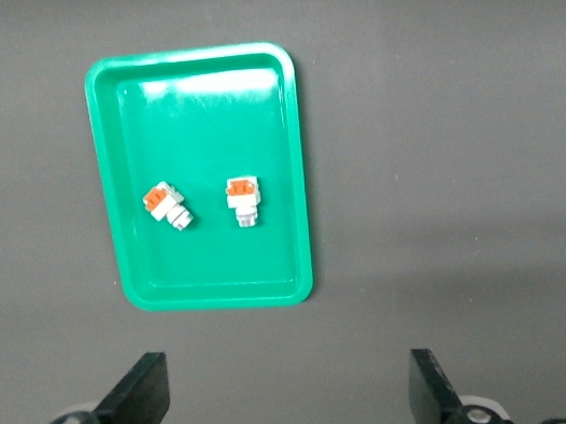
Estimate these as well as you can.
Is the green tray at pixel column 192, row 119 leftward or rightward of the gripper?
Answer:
Left.
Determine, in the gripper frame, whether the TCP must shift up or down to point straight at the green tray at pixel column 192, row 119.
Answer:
Up.
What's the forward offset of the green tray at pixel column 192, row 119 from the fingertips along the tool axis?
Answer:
39.1 centimetres.
